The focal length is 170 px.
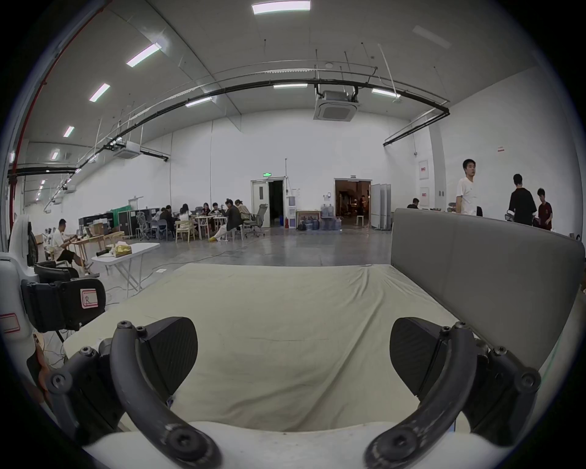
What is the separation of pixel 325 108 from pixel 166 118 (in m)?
7.077

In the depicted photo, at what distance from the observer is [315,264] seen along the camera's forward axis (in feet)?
10.206

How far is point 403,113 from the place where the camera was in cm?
562.7

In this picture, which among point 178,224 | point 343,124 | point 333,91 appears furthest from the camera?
point 343,124

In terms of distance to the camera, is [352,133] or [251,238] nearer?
[251,238]

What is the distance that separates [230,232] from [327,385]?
5.688 m

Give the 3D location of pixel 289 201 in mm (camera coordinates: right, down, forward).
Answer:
(-156, -1380, 7033)

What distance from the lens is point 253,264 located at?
3142 mm

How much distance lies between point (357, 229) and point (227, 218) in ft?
16.251

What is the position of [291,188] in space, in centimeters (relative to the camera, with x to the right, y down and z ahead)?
(-4.4, -194.1, 718.4)

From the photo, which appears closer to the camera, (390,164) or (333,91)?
(333,91)

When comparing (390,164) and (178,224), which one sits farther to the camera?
(390,164)

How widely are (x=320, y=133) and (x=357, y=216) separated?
4.122m

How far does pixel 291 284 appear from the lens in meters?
1.159

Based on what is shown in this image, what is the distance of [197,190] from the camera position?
7.300m

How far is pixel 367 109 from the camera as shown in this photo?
6.029 metres

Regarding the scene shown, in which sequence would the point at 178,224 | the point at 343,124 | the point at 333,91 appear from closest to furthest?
the point at 333,91 → the point at 178,224 → the point at 343,124

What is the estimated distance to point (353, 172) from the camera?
22.809ft

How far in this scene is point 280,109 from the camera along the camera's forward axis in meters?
6.500

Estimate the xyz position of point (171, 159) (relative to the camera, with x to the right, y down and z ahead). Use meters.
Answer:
(-6.332, -3.918, 7.018)

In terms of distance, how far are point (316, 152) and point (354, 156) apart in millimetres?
1687

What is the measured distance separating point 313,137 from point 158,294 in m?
7.652

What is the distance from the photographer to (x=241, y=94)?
197.01 inches
